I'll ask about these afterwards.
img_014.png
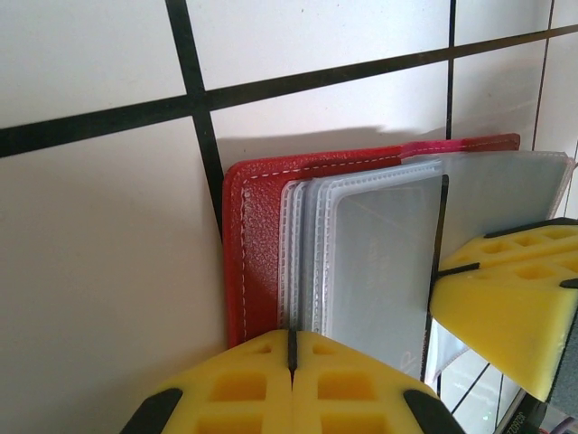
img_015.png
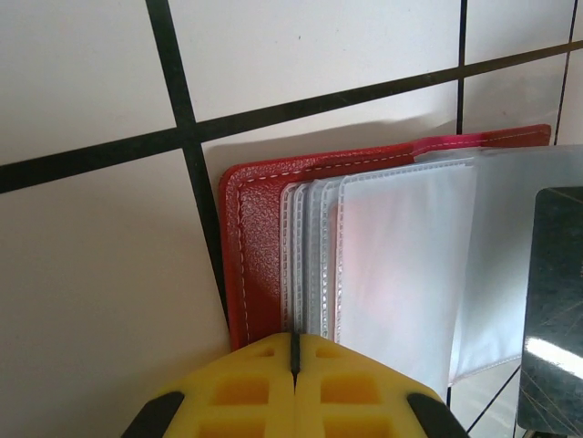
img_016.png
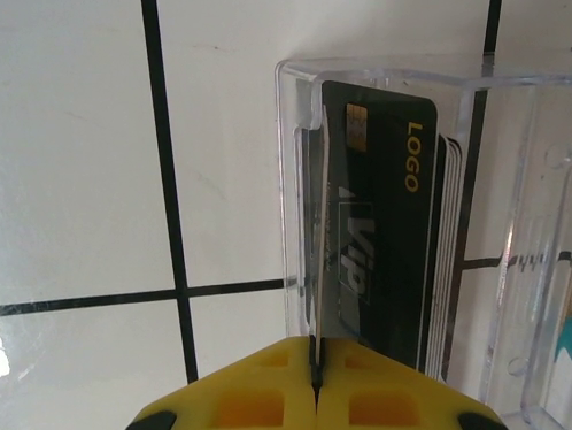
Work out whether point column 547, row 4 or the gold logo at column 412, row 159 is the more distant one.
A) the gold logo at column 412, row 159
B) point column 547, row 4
B
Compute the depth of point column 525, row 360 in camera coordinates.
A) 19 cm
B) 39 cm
A
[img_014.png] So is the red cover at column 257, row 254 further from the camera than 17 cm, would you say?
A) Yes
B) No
B
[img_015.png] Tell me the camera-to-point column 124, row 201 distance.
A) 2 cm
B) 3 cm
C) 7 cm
C
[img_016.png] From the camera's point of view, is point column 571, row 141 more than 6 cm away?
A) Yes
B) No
A
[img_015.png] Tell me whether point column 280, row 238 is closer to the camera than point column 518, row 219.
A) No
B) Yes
B
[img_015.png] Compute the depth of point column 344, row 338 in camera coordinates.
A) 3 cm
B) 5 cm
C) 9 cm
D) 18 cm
C
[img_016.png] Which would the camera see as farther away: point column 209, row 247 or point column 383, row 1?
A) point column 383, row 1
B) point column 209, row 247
B
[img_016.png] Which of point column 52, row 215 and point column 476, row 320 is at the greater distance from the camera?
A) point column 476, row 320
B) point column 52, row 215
A
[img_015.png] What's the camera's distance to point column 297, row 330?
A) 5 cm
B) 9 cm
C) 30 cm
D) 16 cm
B
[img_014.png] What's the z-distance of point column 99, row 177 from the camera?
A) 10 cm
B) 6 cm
B
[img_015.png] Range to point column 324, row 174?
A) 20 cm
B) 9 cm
B
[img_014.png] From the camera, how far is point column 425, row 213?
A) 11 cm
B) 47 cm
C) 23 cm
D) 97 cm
A
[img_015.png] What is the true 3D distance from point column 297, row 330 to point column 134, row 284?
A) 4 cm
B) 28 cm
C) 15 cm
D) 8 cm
A
